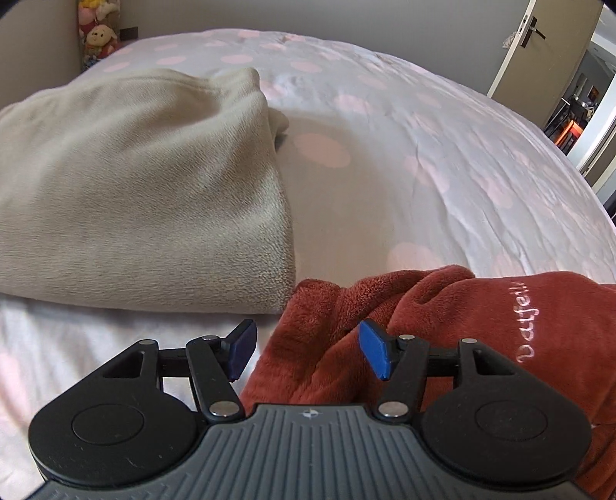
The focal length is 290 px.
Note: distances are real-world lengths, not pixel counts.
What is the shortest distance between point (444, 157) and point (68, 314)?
51.6 centimetres

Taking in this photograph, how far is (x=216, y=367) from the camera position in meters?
0.08

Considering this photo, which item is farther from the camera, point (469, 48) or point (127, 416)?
point (469, 48)

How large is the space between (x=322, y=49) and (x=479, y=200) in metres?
0.63

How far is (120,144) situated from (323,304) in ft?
0.66

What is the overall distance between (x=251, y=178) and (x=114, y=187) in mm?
106

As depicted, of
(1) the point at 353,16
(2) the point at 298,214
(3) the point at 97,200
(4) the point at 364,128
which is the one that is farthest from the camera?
(1) the point at 353,16

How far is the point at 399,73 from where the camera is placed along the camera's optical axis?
66.7 cm

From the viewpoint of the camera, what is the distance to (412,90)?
1.931 feet

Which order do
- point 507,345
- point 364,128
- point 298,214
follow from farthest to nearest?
point 364,128
point 298,214
point 507,345

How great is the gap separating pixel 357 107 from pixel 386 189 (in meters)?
0.21

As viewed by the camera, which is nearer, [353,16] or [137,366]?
[137,366]

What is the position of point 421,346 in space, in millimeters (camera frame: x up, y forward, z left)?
(-31, 94, -40)

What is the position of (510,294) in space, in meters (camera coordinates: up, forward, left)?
(-0.025, 0.160, -0.136)

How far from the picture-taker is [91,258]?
0.15m

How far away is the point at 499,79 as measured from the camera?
49.96 inches

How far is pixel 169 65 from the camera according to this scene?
0.45 meters

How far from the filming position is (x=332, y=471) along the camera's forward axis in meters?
0.04

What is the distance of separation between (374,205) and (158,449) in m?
0.29

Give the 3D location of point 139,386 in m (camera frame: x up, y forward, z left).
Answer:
(-0.035, 0.062, 0.046)

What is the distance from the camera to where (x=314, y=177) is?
0.30 m

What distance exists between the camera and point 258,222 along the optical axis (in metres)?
0.19
